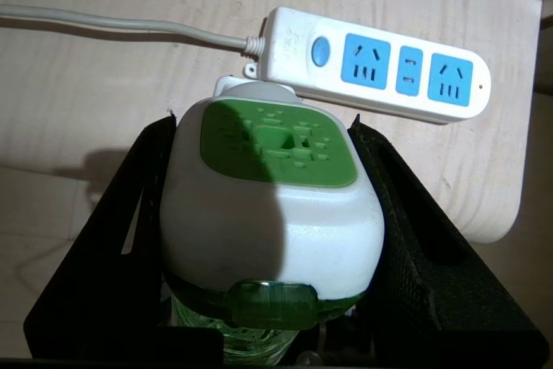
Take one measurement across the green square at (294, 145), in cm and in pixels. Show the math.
Actual span ~ 3.3 cm
Edge pixels: (201, 135), (349, 151)
Span in the image = sqrt((349 - 201)**2 + (151 - 135)**2) = 149 px
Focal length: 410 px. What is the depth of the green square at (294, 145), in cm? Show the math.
Distance from the camera = focal length * actual span / span in the image = 410 * 3.3 / 149 = 9.1 cm
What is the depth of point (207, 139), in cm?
8.6
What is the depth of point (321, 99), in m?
0.296
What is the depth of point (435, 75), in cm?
29.2
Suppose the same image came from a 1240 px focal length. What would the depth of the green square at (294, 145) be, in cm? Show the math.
Distance from the camera = focal length * actual span / span in the image = 1240 * 3.3 / 149 = 27.5 cm
